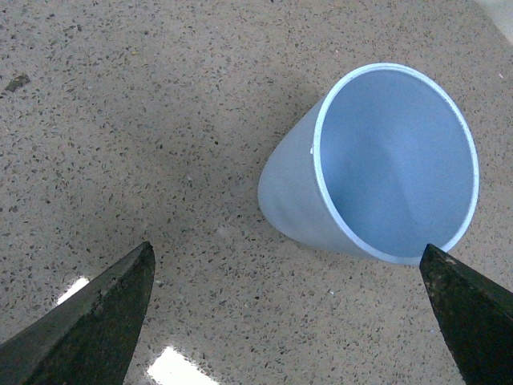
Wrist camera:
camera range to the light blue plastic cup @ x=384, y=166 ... 7.0 inches
